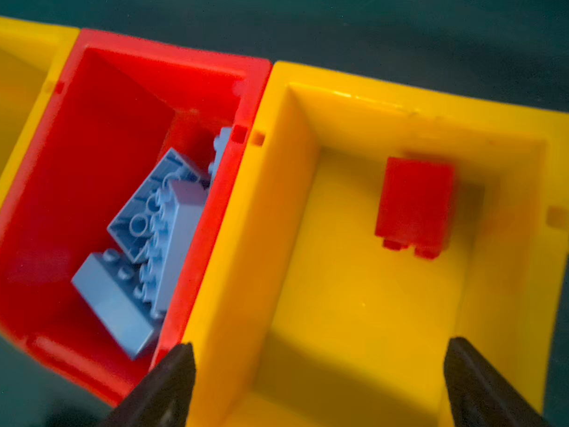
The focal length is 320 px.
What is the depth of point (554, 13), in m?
0.193
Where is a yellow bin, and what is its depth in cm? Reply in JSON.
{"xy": [323, 322], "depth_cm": 18.1}
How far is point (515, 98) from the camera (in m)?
0.188
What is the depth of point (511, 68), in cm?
19.2
